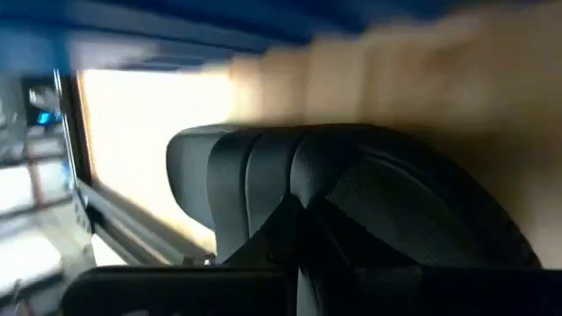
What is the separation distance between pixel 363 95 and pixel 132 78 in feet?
0.777

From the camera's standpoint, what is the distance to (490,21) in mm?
105

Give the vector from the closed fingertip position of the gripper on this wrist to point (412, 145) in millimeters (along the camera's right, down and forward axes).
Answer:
(41, -25, 2)

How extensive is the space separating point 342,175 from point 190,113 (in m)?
0.156

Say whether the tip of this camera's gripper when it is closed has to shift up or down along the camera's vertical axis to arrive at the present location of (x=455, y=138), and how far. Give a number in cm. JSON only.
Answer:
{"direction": "up", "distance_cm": 2.8}

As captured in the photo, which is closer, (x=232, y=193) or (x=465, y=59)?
(x=465, y=59)

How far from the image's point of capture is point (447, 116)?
0.119 m

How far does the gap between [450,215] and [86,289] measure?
10.3 centimetres

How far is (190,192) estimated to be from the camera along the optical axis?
20.0 centimetres

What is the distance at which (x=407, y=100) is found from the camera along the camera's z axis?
128 mm

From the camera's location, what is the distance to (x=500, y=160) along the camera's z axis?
111 millimetres

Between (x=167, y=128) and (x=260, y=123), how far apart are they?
0.114 meters

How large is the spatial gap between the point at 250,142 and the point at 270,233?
9.0cm

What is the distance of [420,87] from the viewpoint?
0.124 meters

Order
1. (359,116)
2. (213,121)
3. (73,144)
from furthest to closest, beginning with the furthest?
(73,144) → (213,121) → (359,116)

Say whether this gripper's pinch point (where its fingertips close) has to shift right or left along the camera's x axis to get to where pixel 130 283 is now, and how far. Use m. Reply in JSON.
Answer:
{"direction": "left", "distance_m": 0.029}

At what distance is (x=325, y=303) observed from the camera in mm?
81

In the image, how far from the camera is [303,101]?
0.163 meters

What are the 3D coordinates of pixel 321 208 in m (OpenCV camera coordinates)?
(0.012, 0.015, 0.090)

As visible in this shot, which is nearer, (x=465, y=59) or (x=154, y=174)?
(x=465, y=59)

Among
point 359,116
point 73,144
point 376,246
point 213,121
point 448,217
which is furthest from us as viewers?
point 73,144

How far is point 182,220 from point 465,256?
0.242m

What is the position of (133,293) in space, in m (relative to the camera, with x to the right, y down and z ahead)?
(-0.018, 0.017, 0.035)

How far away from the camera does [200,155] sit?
0.187 meters

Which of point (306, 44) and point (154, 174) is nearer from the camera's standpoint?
point (306, 44)

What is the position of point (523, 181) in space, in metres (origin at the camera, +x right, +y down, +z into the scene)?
(0.092, 0.008, 0.108)

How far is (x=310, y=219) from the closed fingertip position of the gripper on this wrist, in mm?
21
